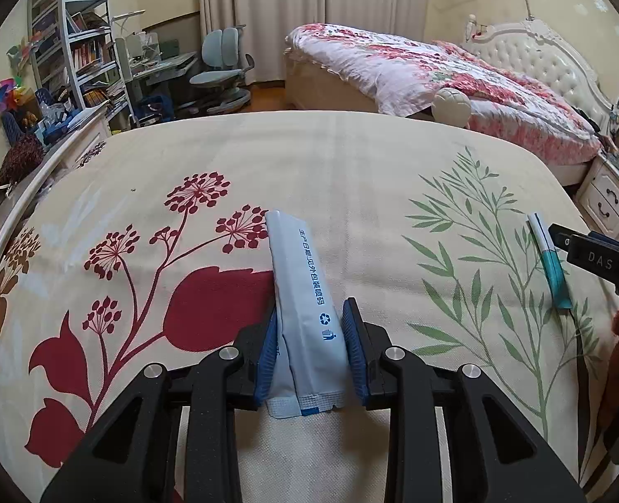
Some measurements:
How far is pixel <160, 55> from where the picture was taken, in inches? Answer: 63.4
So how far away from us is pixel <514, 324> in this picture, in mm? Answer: 111
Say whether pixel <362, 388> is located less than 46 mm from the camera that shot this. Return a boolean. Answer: False
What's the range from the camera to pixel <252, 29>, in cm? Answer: 174.0
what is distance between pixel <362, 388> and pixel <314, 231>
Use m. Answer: 0.107
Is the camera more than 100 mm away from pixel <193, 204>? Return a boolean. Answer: True
